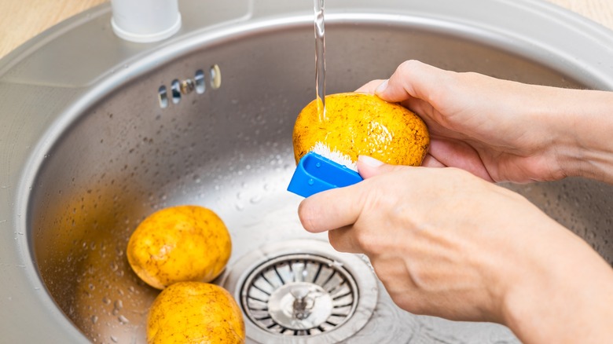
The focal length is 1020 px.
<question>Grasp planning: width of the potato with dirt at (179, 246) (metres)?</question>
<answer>Around 0.053 m across.</answer>
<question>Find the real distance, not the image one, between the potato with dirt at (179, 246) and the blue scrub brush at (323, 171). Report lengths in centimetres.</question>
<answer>About 15.7 cm apart.</answer>
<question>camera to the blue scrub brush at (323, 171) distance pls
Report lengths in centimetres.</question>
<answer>Its depth is about 59.6 cm.</answer>
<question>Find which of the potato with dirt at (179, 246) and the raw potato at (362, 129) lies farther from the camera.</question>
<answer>Looks like the potato with dirt.</answer>
